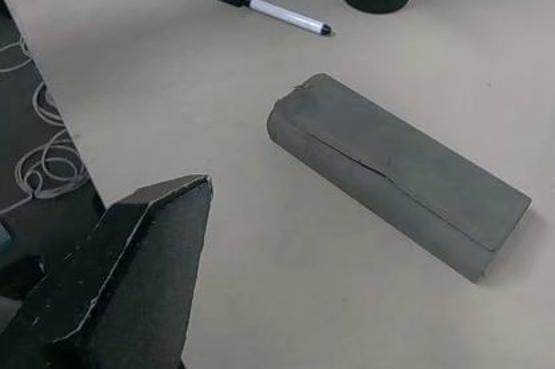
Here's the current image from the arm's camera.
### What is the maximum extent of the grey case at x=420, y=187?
Around 14.3 cm, longest side.

